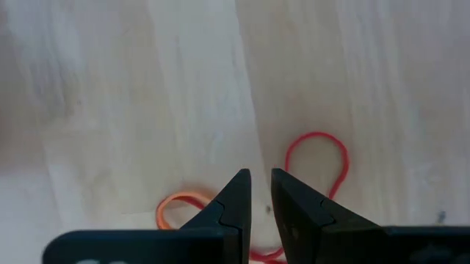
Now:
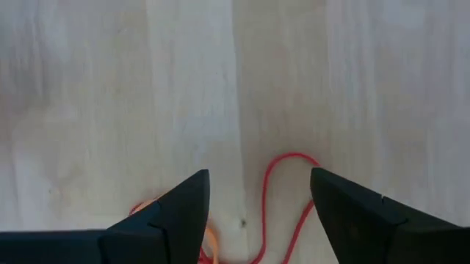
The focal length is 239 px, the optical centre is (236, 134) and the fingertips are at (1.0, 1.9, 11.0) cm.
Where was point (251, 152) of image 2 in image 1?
[269, 136]
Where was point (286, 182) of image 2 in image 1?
[308, 162]
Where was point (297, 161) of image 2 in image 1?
[317, 140]
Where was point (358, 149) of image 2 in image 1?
[381, 122]
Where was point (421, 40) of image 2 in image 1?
out of view
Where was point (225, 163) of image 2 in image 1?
[242, 151]
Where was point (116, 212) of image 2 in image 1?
[144, 209]
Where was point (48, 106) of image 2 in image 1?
[71, 116]
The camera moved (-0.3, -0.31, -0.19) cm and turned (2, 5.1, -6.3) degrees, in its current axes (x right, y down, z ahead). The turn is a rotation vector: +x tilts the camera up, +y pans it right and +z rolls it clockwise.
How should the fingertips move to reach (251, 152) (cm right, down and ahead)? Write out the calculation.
Match in image 1: (269, 136)
Lens distortion: small
Without the rotation = (269, 136) rotated by (-2, -5.1, 6.3) degrees = (247, 147)
Shift in y = 147 − 152 = -5 px, too small to triangulate
Estimated depth ≈ 13.7 cm
Right of the camera = (x − centre x) × depth ÷ focal length = (251 − 236) × 13.7 ÷ 239 = 0.9 cm
Down from the camera = (y − centre y) × depth ÷ focal length = (152 − 134) × 13.7 ÷ 239 = 1.0 cm
From the fingertips = (right, down, depth) − fingertips = (0.9, 1.0, 13.7) − (1.0, 1.9, 11.0) = (-0.1, -0.9, 2.7) cm
Between the fingers? no
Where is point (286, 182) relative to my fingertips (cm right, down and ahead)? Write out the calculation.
Match in image 1: (308, 162)
Lens distortion: small
Without the rotation = (308, 162) rotated by (-2, -5.1, 6.3) degrees = (282, 176)
Shift in y = 176 − 182 = -6 px, too small to triangulate
Estimated depth ≈ 13.6 cm
Right of the camera = (x − centre x) × depth ÷ focal length = (286 − 236) × 13.6 ÷ 239 = 2.8 cm
Down from the camera = (y − centre y) × depth ÷ focal length = (182 − 134) × 13.6 ÷ 239 = 2.7 cm
From the fingertips = (right, down, depth) − fingertips = (2.8, 2.7, 13.6) − (1.0, 1.9, 11.0) = (1.8, 0.8, 2.6) cm
Between the fingers? no
